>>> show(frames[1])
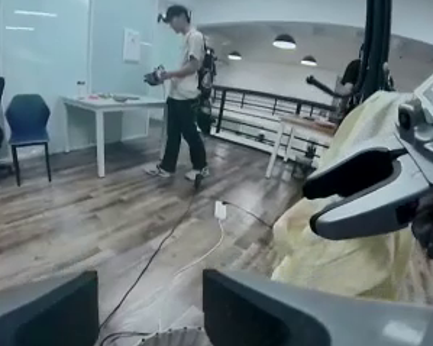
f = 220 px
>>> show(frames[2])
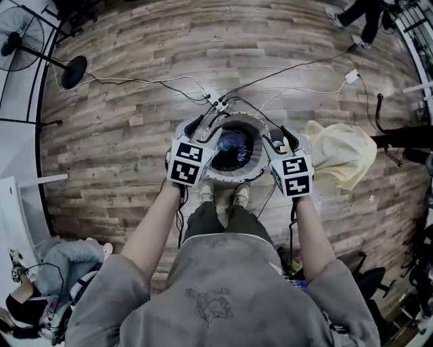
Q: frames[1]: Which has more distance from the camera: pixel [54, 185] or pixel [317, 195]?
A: pixel [54, 185]
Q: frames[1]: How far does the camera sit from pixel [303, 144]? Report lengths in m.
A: roughly 3.58m
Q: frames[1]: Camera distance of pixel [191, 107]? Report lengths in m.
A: roughly 1.97m
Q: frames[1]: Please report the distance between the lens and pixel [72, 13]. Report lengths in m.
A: roughly 1.78m
